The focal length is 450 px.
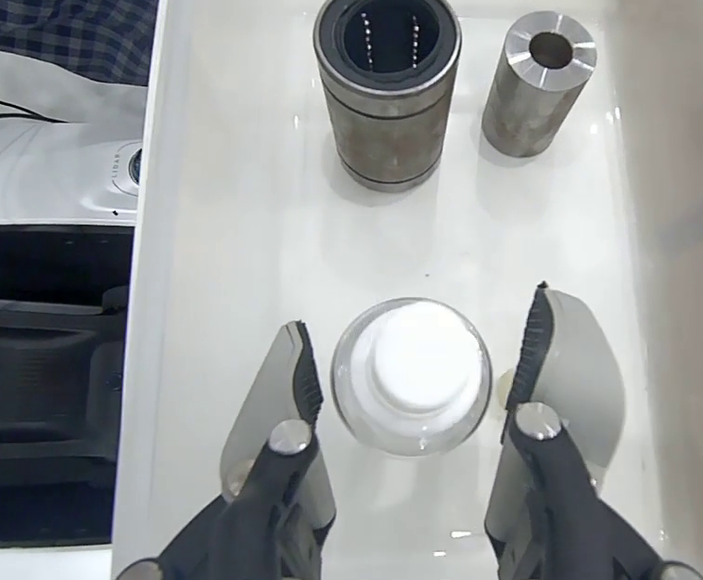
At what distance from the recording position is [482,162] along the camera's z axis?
217mm

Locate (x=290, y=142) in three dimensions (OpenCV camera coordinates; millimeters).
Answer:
(-31, -71, 230)

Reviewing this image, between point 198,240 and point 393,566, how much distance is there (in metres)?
0.149

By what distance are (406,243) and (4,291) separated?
23.67 inches

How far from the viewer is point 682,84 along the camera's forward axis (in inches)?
6.51

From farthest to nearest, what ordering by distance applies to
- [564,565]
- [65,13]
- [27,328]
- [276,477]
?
[27,328] > [65,13] > [276,477] > [564,565]

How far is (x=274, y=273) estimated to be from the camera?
0.210 m

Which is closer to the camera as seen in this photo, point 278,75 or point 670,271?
point 670,271

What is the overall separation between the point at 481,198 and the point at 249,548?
0.184 meters

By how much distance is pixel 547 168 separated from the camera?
0.699 ft

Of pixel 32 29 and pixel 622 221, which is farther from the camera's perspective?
pixel 32 29

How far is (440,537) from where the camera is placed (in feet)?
0.585

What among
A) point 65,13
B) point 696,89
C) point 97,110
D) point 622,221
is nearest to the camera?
point 696,89

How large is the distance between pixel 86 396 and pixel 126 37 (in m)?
0.399

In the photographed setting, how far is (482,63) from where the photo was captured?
0.753ft

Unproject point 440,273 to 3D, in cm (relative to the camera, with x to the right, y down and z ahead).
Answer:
(3.9, -0.8, 20.6)

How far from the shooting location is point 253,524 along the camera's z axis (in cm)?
7.3

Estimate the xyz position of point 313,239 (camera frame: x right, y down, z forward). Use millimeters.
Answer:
(-19, -23, 215)

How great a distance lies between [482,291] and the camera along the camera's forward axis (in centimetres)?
20.1

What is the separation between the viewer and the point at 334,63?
156 millimetres

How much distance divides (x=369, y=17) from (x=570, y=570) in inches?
7.00

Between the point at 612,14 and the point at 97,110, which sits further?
the point at 97,110

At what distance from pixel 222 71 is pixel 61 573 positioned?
46.7 cm
